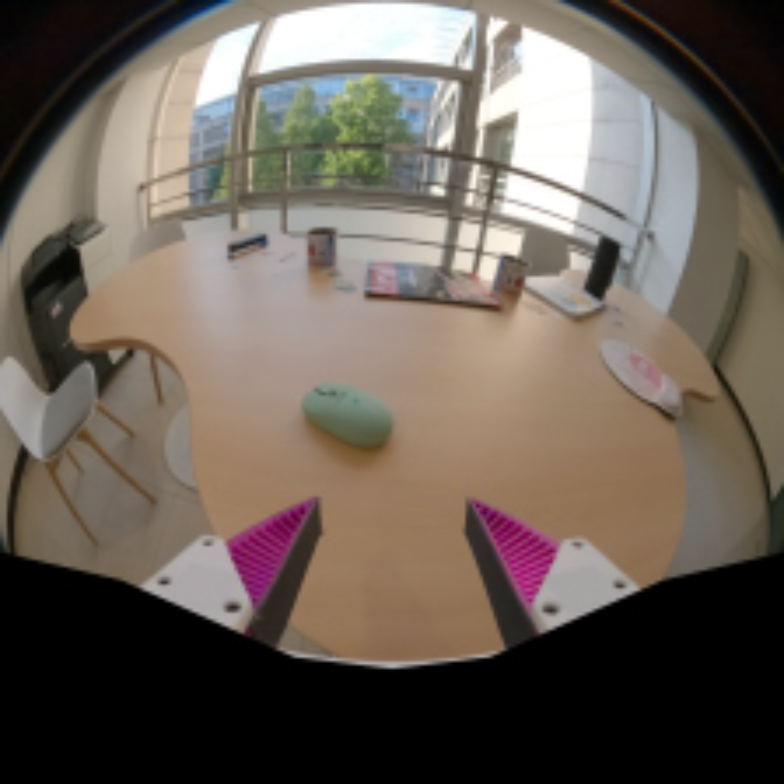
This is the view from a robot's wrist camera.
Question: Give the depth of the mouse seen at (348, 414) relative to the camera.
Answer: Roughly 30.0cm

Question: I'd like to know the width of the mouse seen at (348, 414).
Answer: Roughly 5.4cm

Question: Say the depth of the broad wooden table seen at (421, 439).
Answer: Roughly 31.8cm

